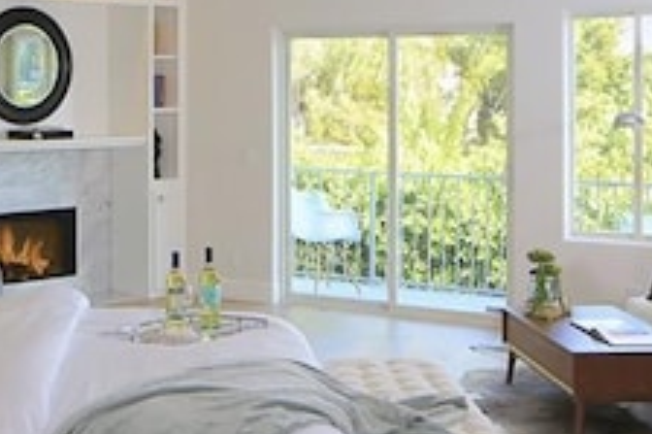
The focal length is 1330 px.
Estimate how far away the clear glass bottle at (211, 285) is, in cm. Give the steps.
Opposite edges: (209, 245), (208, 335)
True size ≈ 32.2 cm
Size in pixels = √((209 - 208)² + (335 - 245)²) = 90 px
Distance from the camera = focal length × true size / size in pixels = 1330 × 32.2 / 90 = 475.8 cm
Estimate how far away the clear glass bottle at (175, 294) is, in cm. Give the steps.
Opposite edges: (176, 249), (176, 328)
True size ≈ 27.8 cm
Size in pixels = 328 - 249 = 79 px
Distance from the camera = focal length × true size / size in pixels = 1330 × 27.8 / 79 = 468.0 cm
